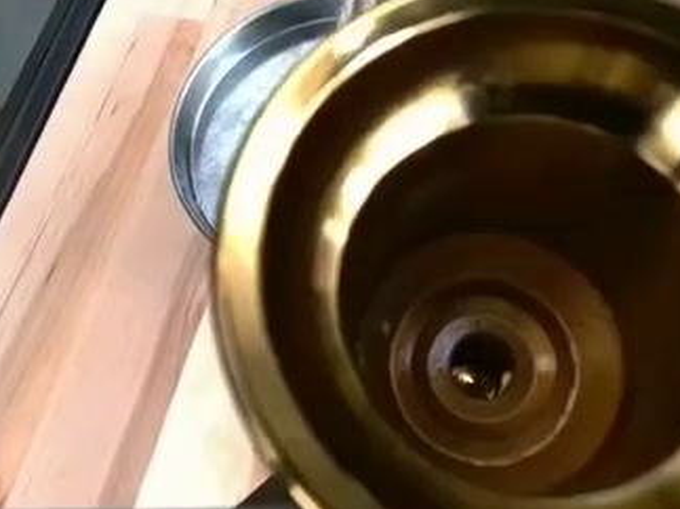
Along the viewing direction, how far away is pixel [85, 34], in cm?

About 29.7 cm from the camera.

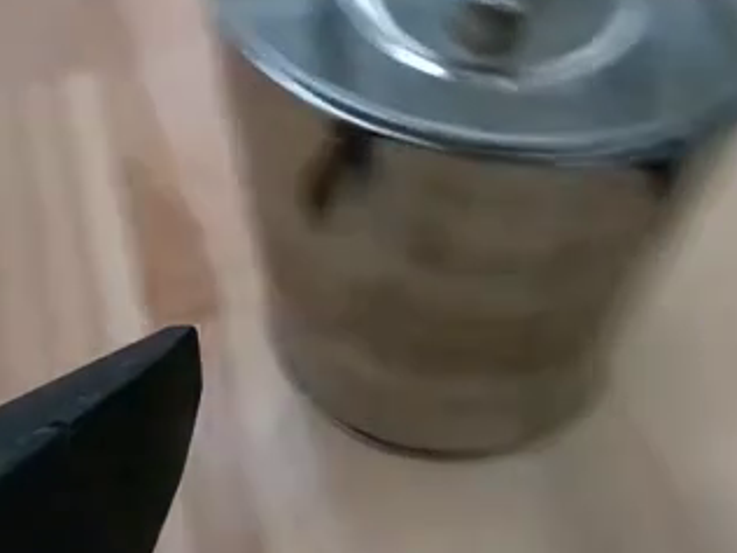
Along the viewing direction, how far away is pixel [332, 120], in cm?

About 8.1 cm from the camera.

